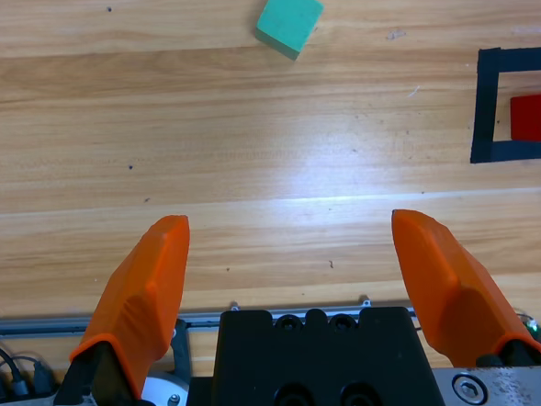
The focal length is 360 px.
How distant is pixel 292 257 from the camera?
0.365m

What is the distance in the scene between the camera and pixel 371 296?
0.377 metres

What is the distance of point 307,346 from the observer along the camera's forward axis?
0.074 meters

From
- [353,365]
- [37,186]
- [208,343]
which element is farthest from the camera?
[208,343]

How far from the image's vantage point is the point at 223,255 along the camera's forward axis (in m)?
0.362

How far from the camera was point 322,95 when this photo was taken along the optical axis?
13.02 inches

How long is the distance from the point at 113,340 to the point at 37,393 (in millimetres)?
412

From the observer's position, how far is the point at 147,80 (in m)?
0.323

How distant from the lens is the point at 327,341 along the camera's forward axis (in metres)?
0.075

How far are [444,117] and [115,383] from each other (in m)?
0.347

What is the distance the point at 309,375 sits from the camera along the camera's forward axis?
0.222 ft

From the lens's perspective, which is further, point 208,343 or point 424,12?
point 208,343

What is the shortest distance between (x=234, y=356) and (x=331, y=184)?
28.9cm

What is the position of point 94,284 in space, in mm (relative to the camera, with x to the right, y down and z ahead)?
(-180, 83, 365)

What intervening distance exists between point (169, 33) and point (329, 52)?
142mm

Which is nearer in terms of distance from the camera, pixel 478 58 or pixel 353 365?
pixel 353 365

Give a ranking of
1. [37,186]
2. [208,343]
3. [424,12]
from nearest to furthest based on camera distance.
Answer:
[424,12] → [37,186] → [208,343]

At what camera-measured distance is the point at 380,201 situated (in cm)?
35.4

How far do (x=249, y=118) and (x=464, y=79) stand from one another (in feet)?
0.658

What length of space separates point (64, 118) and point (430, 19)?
13.42 inches

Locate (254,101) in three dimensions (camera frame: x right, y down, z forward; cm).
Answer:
(-1.4, -9.2, 33.0)

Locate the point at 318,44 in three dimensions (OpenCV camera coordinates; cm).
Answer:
(4.2, -14.1, 32.1)
